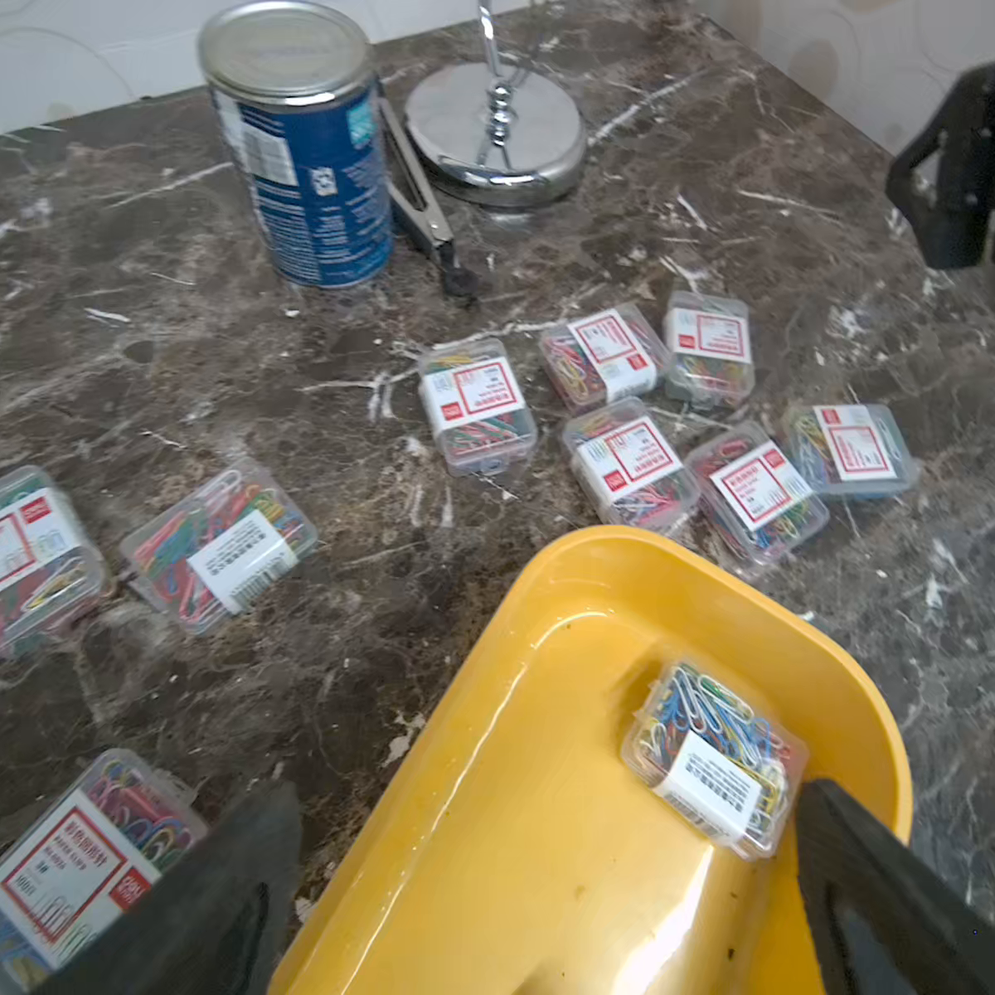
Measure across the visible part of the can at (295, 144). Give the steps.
Physical span ~ 8.0 cm
Opposite edges: (236, 164), (379, 118)
Span in pixels = sqrt((379 - 236)**2 + (164 - 118)**2) = 150 px
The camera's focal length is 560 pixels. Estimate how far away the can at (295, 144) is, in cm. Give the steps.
Depth = focal length * physical span / span in pixels = 560 * 8.0 / 150 = 29.9 cm
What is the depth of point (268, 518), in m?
0.263
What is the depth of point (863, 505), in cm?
34.0
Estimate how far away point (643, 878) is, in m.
0.236
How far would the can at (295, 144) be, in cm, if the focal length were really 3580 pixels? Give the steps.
Depth = focal length * physical span / span in pixels = 3580 * 8.0 / 150 = 190.9 cm
